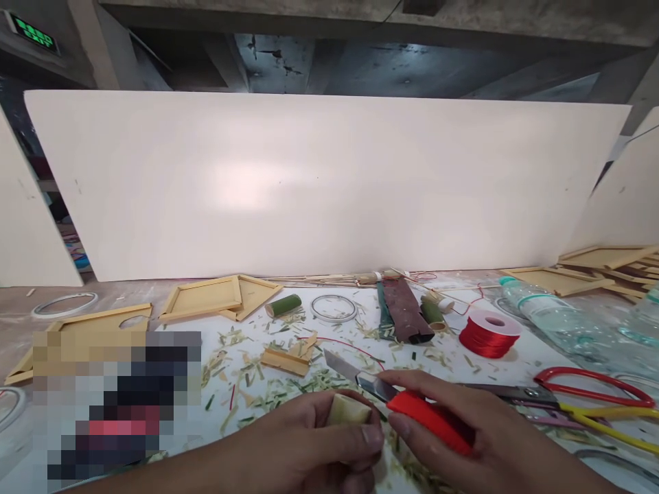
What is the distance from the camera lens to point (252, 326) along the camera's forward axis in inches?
14.01

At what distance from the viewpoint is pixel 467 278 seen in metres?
0.600

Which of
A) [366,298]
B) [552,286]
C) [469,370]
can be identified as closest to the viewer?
[469,370]

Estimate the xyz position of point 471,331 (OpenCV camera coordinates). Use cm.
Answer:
(20.1, 15.9, 33.6)

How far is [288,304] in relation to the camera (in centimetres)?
39.6

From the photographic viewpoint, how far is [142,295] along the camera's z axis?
0.432 meters

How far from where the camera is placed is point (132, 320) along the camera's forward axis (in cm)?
35.3

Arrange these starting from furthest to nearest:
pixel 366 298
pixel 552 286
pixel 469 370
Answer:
pixel 552 286 → pixel 366 298 → pixel 469 370

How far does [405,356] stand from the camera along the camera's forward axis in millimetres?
321

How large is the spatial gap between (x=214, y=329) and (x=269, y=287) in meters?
0.152

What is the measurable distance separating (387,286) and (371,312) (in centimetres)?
11.7

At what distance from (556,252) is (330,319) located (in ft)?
2.358

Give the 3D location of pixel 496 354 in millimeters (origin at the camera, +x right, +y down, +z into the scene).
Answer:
(230, 199, 331)

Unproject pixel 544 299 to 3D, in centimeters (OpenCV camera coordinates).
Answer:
(35.9, 11.5, 40.5)

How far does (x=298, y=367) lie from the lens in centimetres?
28.4

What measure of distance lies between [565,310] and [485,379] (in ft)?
0.709

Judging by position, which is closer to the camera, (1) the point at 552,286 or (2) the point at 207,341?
(2) the point at 207,341

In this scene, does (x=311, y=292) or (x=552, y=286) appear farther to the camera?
(x=552, y=286)

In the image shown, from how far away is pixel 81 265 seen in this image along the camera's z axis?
0.566 meters

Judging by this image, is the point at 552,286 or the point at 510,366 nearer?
the point at 510,366

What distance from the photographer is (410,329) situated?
0.344 m

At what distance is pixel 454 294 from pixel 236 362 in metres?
0.452

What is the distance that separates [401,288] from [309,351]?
259mm
